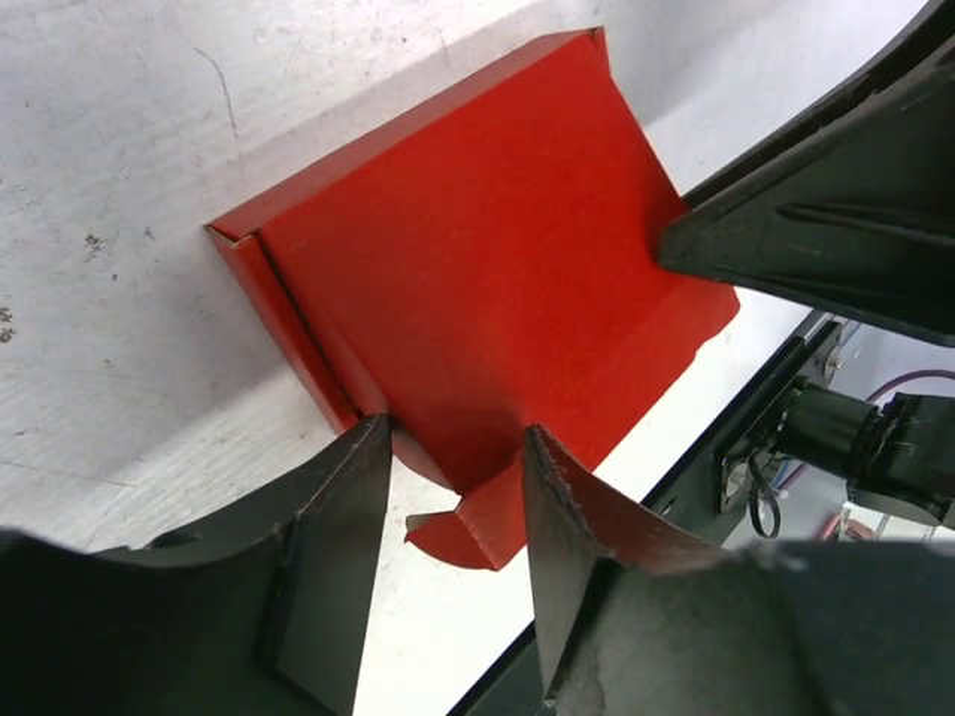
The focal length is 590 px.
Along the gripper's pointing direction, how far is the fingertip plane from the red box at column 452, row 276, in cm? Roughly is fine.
3 centimetres

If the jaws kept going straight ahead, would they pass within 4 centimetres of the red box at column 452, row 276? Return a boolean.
True

